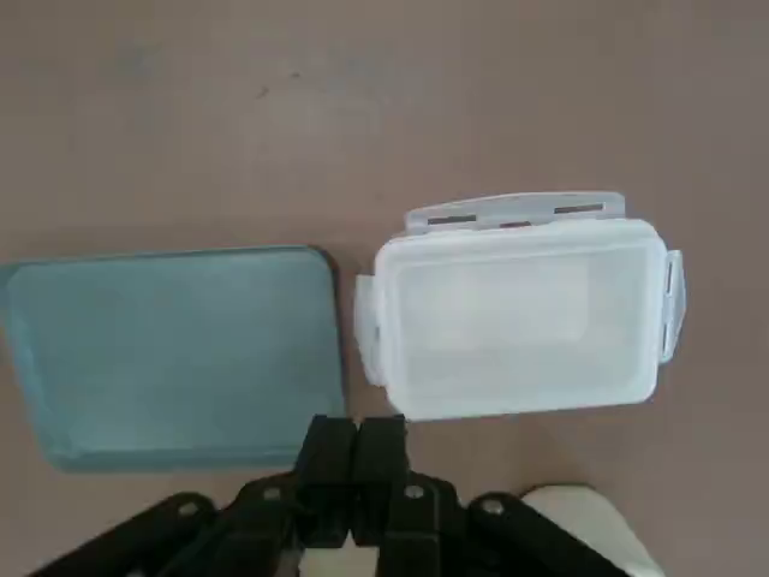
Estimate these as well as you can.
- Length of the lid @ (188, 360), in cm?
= 35.8
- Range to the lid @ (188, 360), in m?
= 0.500
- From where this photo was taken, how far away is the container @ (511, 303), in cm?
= 48.0
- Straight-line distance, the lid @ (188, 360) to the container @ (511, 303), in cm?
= 34.9
